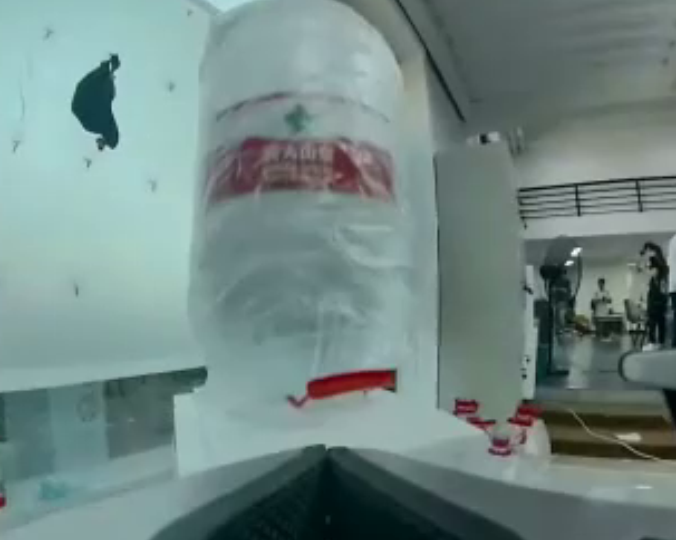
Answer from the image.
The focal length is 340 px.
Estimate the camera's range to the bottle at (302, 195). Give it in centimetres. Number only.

29.3

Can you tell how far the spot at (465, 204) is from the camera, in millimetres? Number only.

1765

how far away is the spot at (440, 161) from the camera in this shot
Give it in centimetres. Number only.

186.4

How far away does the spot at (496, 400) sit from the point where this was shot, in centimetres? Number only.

155.4

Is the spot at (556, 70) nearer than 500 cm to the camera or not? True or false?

true

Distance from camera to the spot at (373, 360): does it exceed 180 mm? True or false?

true

